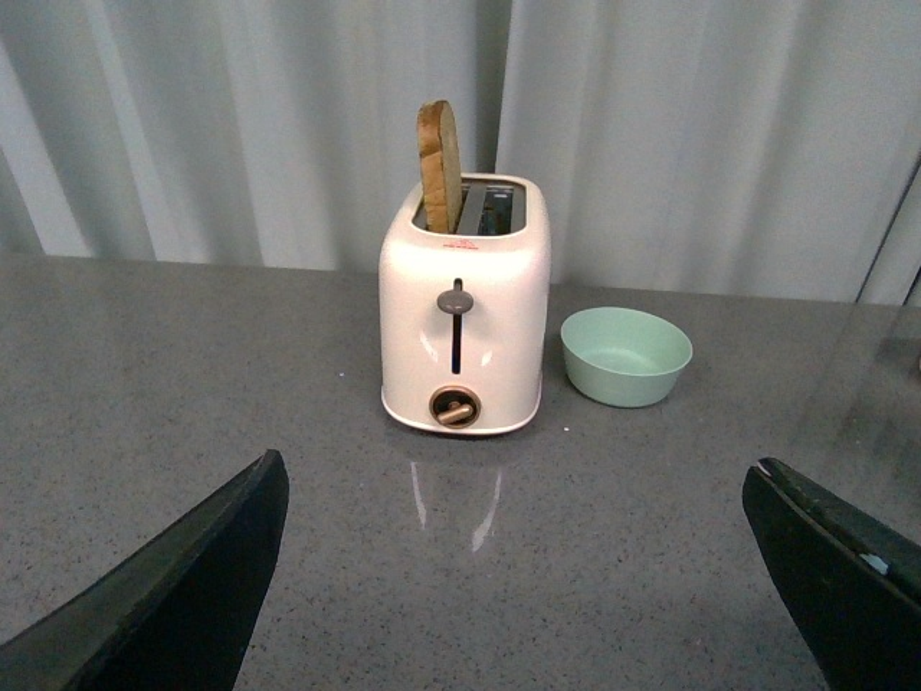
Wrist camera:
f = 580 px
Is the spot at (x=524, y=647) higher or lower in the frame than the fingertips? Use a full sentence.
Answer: In the frame, the spot at (x=524, y=647) appears lower than the fingertips.
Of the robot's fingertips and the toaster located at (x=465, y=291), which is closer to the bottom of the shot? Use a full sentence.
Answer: The robot's fingertips are closer to the bottom edge than the toaster located at (x=465, y=291).
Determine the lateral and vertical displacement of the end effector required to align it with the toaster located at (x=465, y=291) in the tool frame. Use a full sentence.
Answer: The alignment correction needed for the toaster located at (x=465, y=291) in the gripper's frame is 5 mm to the left and 89 mm down.
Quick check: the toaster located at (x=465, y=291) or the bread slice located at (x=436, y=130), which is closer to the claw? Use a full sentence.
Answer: In the comparison of the toaster located at (x=465, y=291) and the bread slice located at (x=436, y=130), the gripper's nearest is the toaster.
